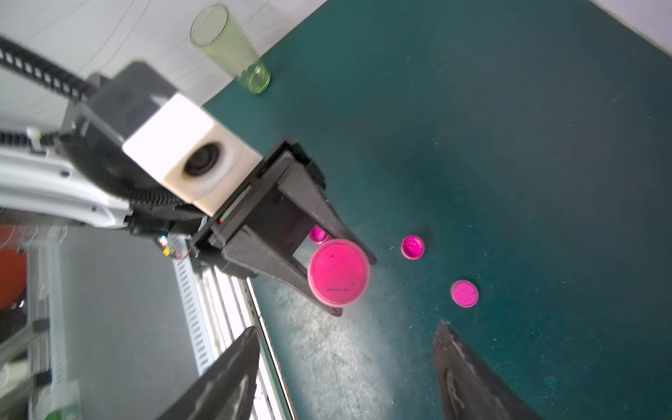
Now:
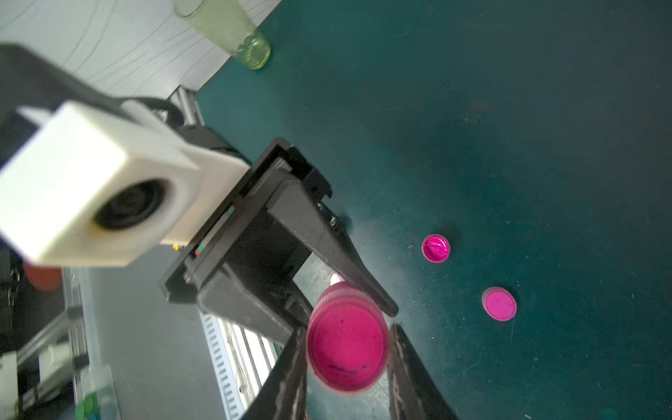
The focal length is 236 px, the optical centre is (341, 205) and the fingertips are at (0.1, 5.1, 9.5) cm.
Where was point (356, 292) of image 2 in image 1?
[345, 240]
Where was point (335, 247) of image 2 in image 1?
[329, 212]
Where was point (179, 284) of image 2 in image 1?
[205, 246]
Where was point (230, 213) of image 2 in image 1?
[248, 190]
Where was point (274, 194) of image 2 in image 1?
[284, 174]
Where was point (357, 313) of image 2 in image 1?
[345, 249]
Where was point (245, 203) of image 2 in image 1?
[260, 182]
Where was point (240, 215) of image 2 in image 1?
[256, 191]
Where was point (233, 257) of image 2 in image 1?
[251, 222]
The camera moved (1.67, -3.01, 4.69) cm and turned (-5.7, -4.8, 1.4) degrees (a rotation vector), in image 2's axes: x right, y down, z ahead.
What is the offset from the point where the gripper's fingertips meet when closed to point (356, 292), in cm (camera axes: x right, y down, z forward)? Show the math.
In image 1: (345, 240)
Lens distortion: small
Without the rotation = (345, 240) rotated by (5.7, 4.8, -1.4) degrees = (365, 216)
Parallax in y = 216 - 292 = -76 px
Pixels from centre = 216 - 205 = 11 px
Depth = (focal length * move down - pixels from centre * move ahead) / parallax = (236 * (-3.01) - 11 * 4.69) / (-76) = (-710.36 - 51.59) / (-76) = -761.95 / (-76) = 10.0 cm
Right of the camera ≈ 0.6 cm
Down from the camera ≈ 3.5 cm
From the fingertips = (right, down, depth) - fingertips = (0.6, 3.5, 10.0) - (0.1, 5.1, 9.5) = (0.5, -1.6, 0.5) cm
Is that point where the fingertips would close? maybe
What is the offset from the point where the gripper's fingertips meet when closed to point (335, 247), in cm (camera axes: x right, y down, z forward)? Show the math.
In image 1: (329, 212)
Lens distortion: small
Without the rotation = (329, 212) rotated by (5.7, 4.8, -1.4) degrees = (349, 189)
Parallax in y = 189 - 247 = -58 px
Pixels from centre = 189 - 205 = -16 px
Depth = (focal length * move down - pixels from centre * move ahead) / parallax = (236 * (-3.01) - (-16) * 4.69) / (-58) = (-710.36 - (-75.04)) / (-58) = -635.32 / (-58) = 11.0 cm
Right of the camera = (x - centre x) * depth / focal length = (335 - 341) * 11.0 / 236 = -0.3 cm
Down from the camera = (y - centre y) * depth / focal length = (247 - 205) * 11.0 / 236 = 2.0 cm
From the fingertips = (right, down, depth) - fingertips = (-0.3, 2.0, 11.0) - (0.1, 5.1, 9.5) = (-0.4, -3.1, 1.5) cm
Is that point where the fingertips would close? no
